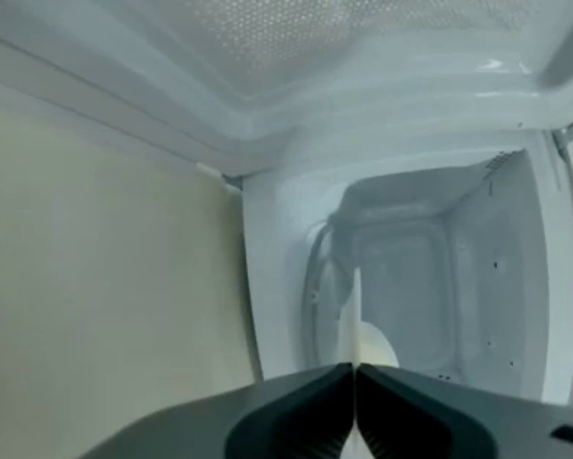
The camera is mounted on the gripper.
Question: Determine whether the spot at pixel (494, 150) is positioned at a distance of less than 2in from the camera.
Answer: No

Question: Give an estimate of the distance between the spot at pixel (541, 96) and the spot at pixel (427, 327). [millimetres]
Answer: About 344mm

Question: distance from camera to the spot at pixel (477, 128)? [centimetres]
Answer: About 9.5cm

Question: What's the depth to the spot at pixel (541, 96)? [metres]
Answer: About 0.055m

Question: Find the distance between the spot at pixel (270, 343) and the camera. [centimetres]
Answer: About 16.1cm

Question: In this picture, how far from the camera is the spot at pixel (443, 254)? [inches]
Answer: About 11.4in

